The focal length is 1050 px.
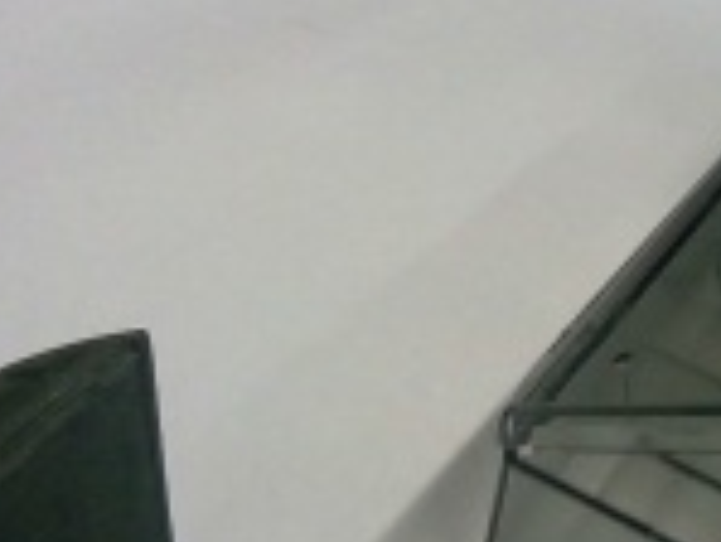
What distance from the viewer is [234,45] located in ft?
1.151

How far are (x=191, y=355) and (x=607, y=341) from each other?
0.094 m

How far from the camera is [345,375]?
0.234 metres

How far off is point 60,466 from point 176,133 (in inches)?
9.23

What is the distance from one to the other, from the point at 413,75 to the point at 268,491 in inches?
7.11

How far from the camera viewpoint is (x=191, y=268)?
25.9 cm

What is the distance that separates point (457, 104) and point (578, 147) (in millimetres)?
41

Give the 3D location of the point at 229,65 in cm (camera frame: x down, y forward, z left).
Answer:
(-6.2, 33.9, 3.8)

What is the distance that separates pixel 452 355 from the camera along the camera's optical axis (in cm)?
24.1

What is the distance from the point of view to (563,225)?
0.945ft

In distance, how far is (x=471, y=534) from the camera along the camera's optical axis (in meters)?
0.201

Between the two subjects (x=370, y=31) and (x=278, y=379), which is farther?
(x=370, y=31)

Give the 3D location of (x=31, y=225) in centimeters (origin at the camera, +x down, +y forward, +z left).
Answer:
(-1.0, 26.7, 7.6)

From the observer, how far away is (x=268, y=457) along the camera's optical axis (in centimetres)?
21.4

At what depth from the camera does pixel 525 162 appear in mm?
312

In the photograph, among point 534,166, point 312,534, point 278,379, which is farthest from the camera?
point 534,166

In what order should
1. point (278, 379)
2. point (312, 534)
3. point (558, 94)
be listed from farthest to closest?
point (558, 94), point (278, 379), point (312, 534)

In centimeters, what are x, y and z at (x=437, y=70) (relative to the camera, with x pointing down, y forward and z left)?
(-6.6, 35.3, -2.7)

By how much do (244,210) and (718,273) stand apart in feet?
0.406

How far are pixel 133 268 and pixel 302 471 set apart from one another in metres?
0.073

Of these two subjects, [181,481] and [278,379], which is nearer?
[181,481]

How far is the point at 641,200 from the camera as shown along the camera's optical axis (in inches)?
11.85
